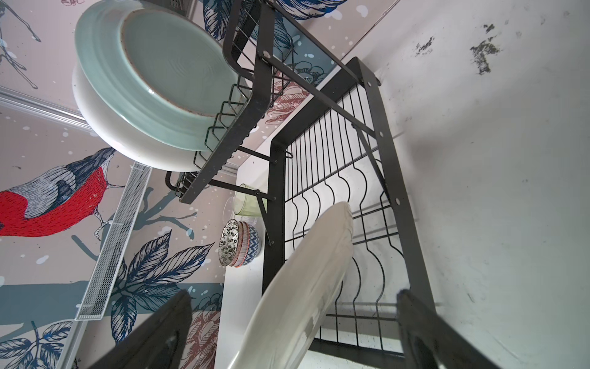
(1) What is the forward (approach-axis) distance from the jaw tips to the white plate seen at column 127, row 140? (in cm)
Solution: 17.1 cm in the pointing direction.
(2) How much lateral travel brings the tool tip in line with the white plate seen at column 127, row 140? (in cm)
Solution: 18.7 cm left or so.
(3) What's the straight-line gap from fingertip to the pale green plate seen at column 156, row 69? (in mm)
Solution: roughly 286 mm
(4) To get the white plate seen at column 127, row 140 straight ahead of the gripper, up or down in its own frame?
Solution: Move the gripper up.
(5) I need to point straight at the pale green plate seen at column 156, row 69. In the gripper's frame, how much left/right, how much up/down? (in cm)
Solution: You'd move 16.2 cm left and 8.8 cm up.
